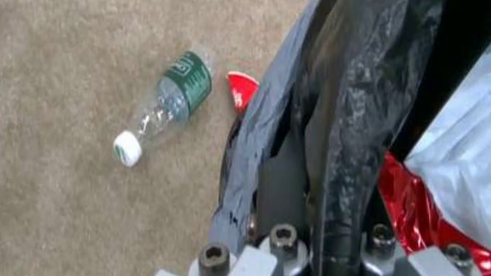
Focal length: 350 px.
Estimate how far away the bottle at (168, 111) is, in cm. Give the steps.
Actual size ~ 5.9 cm
Edges: (149, 95), (183, 123)
Size in pixels = sqrt((183 - 149)**2 + (123 - 95)**2) = 44 px
Distance from the camera = focal length * actual size / size in pixels = 350 * 5.9 / 44 = 46.9 cm
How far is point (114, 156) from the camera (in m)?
0.460
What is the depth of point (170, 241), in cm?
46.3
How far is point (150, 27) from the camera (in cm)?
55.2
